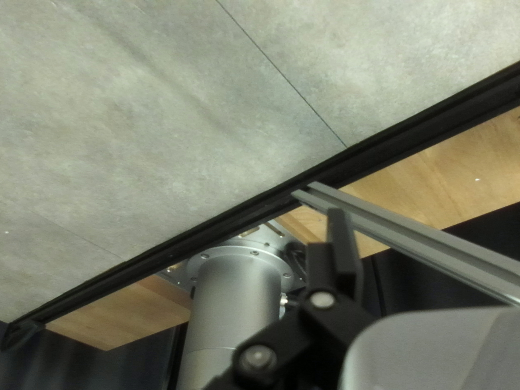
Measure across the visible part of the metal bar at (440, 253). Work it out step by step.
Real size ≈ 2.2 cm
Edges: (435, 268), (448, 233)
Size in the image = √((448 - 435)² + (268 - 233)²) = 37 px
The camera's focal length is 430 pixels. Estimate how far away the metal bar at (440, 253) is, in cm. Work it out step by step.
Distance = focal length × real size / size in the image = 430 × 2.2 / 37 = 25.6 cm
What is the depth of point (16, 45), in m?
0.294
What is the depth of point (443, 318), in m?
0.082
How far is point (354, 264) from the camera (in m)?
0.115
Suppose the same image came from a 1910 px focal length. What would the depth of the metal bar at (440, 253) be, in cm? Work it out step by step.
Distance = focal length × real size / size in the image = 1910 × 2.2 / 37 = 113.6 cm
